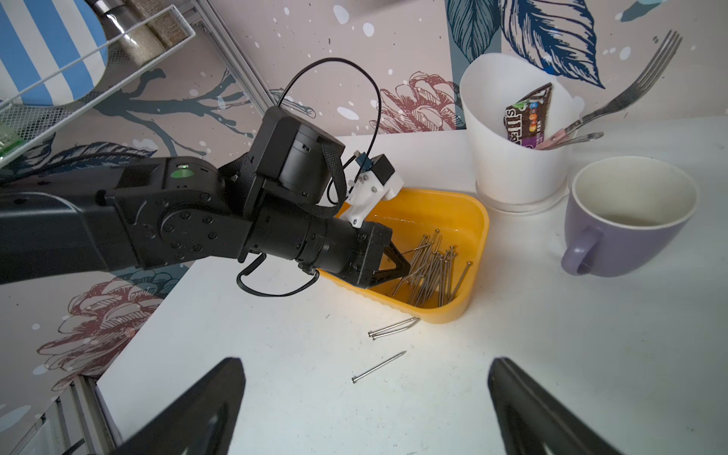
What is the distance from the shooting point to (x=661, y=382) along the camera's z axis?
22.4cm

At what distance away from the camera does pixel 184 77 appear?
23.66 inches

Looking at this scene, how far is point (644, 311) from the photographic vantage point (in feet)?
0.84

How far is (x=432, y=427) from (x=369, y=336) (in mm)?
116

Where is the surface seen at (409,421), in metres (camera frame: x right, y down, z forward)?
(0.048, 0.198, 0.275)

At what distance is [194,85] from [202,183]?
0.61 meters

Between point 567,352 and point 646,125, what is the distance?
0.35 metres

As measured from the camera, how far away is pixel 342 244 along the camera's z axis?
0.26 m

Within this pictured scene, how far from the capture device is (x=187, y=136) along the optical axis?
624 mm

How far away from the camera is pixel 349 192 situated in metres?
0.30

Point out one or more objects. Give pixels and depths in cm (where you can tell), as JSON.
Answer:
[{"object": "fork", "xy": [630, 94]}, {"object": "candy packet", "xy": [528, 118], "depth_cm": 33.9}]

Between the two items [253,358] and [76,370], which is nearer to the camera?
[253,358]

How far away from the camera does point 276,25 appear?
571 millimetres

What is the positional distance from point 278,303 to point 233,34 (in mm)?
629

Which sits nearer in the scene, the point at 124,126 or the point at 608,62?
the point at 608,62

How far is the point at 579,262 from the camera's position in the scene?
22.8 cm

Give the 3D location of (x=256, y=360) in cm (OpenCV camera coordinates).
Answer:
(-16.5, 19.4, 39.0)

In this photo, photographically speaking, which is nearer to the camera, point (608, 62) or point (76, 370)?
point (608, 62)
